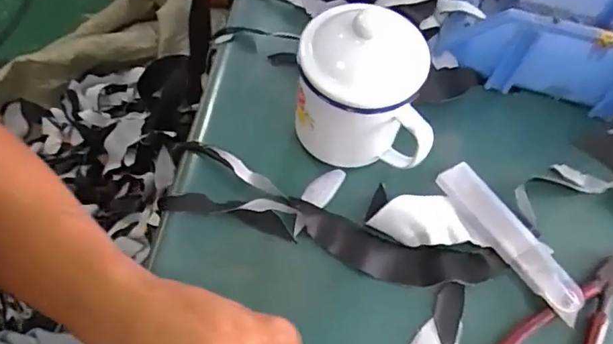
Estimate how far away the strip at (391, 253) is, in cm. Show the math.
Endpoints: (287, 204), (502, 263)
True size ≈ 15.6 cm
Size in pixels = √((502 − 287)² + (263 − 204)²) = 223 px
Focal length ≈ 530 px
Distance from the camera = focal length × true size ÷ size in pixels = 530 × 15.6 ÷ 223 = 37.1 cm
